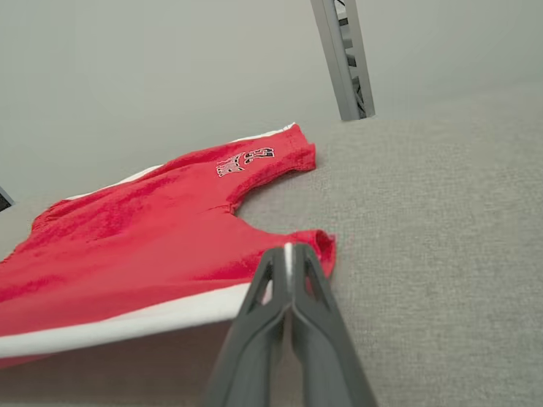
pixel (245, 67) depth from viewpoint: 701 mm.
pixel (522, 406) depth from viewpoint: 132 mm.
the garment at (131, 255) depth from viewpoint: 278 mm.
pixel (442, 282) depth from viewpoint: 189 mm.
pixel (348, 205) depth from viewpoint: 269 mm.
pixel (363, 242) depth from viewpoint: 232 mm.
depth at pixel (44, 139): 893 mm.
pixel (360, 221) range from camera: 249 mm.
